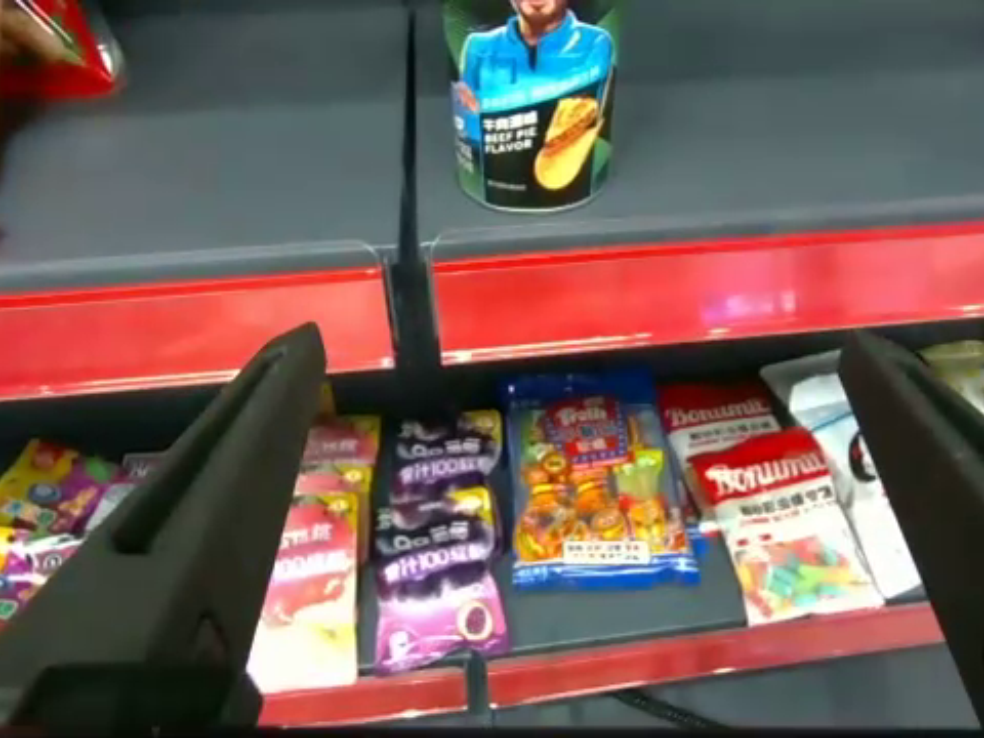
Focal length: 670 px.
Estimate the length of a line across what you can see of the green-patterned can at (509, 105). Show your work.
Real size ≈ 5.7 cm
Endpoints: (454, 105), (611, 105)
Apparent size = 611 - 454 = 157 px
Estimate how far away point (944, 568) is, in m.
0.095
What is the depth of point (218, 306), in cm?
23.6
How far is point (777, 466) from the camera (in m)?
0.614
